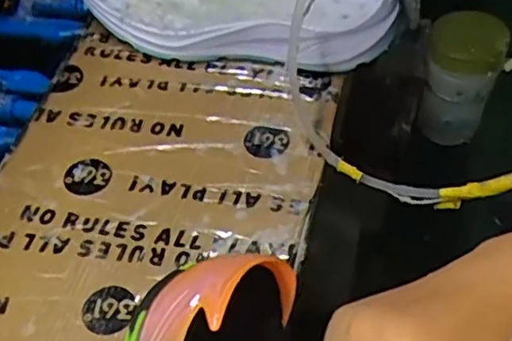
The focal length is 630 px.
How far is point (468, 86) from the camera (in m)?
0.603
